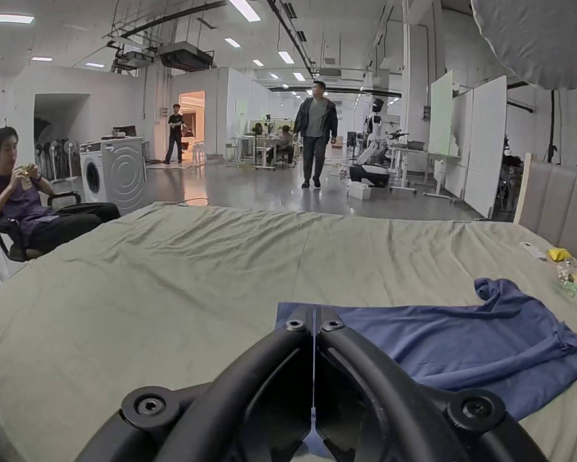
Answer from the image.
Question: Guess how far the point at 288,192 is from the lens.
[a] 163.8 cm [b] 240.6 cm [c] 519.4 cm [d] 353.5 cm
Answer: d

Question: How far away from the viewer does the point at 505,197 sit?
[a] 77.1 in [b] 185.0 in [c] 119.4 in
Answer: c

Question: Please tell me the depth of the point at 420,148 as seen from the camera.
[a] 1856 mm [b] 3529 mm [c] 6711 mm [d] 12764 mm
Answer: b

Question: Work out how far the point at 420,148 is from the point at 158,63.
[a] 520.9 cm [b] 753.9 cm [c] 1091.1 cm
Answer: b

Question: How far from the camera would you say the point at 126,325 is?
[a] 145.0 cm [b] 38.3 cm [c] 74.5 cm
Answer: b

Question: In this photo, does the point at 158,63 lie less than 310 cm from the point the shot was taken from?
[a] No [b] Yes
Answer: a

